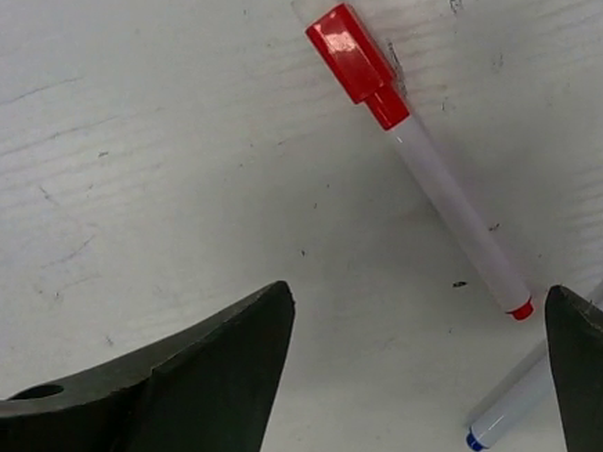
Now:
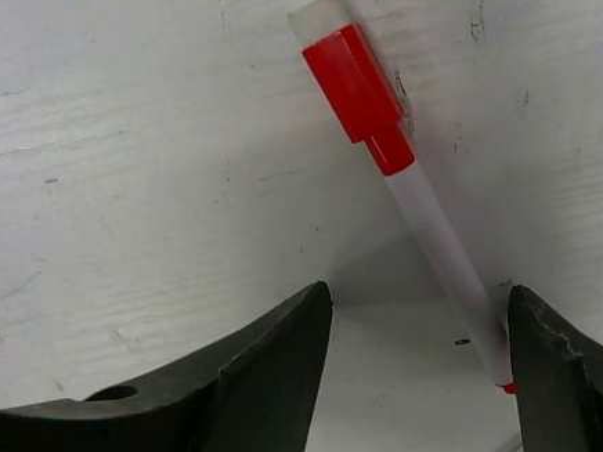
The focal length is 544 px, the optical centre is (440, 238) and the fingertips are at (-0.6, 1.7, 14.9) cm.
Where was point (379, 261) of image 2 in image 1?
[384, 210]
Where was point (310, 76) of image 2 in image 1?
[314, 51]
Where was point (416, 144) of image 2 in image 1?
[410, 103]
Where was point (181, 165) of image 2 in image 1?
[212, 134]
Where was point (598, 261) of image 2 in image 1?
[576, 204]
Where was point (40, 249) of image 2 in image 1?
[94, 216]
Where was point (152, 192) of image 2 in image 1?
[188, 160]
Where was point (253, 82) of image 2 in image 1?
[270, 59]
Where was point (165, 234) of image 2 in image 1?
[199, 197]
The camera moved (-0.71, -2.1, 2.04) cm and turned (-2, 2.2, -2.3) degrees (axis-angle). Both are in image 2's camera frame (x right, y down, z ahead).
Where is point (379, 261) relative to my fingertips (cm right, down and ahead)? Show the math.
Same point in image 1: (384, 210)
Lens distortion: small
Corrected for the turn = (384, 210) rotated by (2, -2.2, 2.3) degrees = (364, 188)
Shift in y = 188 - 261 = -73 px
Pixels from centre = 188 - 238 = -50 px
Depth = (focal length · move down - pixels from centre · move ahead) / shift = (544 · (-2.1) - (-50) · 2.04) / (-73) = (-1142.4 - (-102)) / (-73) = -1040.4 / (-73) = 14.3 cm
Right of the camera = (x - centre x) · depth / focal length = (379 - 440) · 14.3 / 544 = -1.6 cm
Down from the camera = (y - centre y) · depth / focal length = (261 - 238) · 14.3 / 544 = 0.6 cm
Offset = (right, down, depth) - fingertips = (-1.6, 0.6, 14.3) - (-0.6, 1.7, 14.9) = (-1.0, -1.1, -0.6) cm
Between the fingers? maybe
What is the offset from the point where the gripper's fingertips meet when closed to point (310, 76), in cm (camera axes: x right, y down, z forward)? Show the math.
Same point in image 1: (314, 51)
Lens distortion: small
Corrected for the turn = (314, 51) rotated by (2, -2.2, 2.3) degrees = (298, 22)
Shift in y = 22 - 76 = -54 px
Pixels from centre = 22 - 238 = -216 px
Depth = (focal length · move down - pixels from centre · move ahead) / shift = (544 · (-2.1) - (-216) · 2.04) / (-54) = (-1142.4 - (-440.64)) / (-54) = -701.76 / (-54) = 13.0 cm
Right of the camera = (x - centre x) · depth / focal length = (310 - 440) · 13.0 / 544 = -3.1 cm
Down from the camera = (y - centre y) · depth / focal length = (76 - 238) · 13.0 / 544 = -3.9 cm
Offset = (right, down, depth) - fingertips = (-3.1, -3.9, 13.0) - (-0.6, 1.7, 14.9) = (-2.5, -5.6, -1.9) cm
Between the fingers? no
